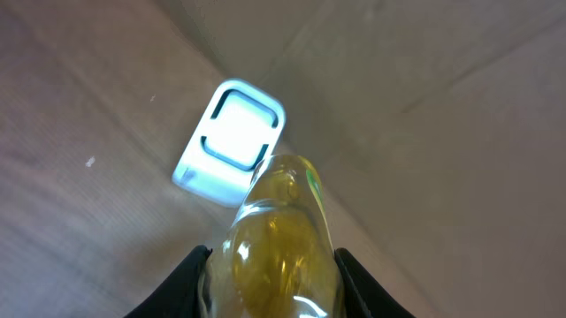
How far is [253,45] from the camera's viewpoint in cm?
38.0

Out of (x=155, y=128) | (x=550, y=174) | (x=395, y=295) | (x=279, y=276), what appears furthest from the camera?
(x=395, y=295)

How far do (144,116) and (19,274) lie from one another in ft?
0.649

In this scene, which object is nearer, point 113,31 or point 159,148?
point 159,148

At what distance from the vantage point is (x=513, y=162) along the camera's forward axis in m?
0.268

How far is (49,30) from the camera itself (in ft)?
1.126

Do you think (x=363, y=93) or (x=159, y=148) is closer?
(x=363, y=93)

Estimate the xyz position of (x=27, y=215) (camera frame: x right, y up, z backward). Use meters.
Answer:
(-0.242, -0.056, -0.271)

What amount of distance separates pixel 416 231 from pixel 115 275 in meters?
0.371

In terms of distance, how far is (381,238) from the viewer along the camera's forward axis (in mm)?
447

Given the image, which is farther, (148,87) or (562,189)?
(148,87)

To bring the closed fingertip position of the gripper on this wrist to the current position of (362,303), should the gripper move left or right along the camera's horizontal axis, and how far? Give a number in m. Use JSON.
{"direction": "right", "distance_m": 0.019}

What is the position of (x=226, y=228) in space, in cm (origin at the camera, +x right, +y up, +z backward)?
(-6.6, -8.7, -35.4)

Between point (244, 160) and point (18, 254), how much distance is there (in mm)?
225

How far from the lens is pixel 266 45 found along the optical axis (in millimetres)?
367

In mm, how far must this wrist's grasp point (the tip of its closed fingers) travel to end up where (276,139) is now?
249

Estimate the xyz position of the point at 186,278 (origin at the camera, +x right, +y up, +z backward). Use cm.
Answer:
(-2.4, -3.0, -7.1)

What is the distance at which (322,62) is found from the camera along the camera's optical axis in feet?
1.092

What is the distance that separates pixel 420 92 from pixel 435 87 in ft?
0.047

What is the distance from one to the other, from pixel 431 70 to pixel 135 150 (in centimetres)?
32.9

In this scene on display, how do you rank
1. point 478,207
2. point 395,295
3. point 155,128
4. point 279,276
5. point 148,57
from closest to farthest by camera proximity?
point 279,276 < point 478,207 < point 155,128 < point 148,57 < point 395,295

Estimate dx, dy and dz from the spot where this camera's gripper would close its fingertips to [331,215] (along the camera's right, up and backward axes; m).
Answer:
(0.077, -0.052, -0.339)

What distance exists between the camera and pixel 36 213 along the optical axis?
275 millimetres

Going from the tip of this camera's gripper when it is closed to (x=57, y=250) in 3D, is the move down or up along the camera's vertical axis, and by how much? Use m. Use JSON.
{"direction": "down", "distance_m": 0.054}

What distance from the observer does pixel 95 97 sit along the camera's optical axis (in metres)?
0.339

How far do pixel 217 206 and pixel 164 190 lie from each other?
0.066 m

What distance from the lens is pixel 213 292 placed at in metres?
0.076
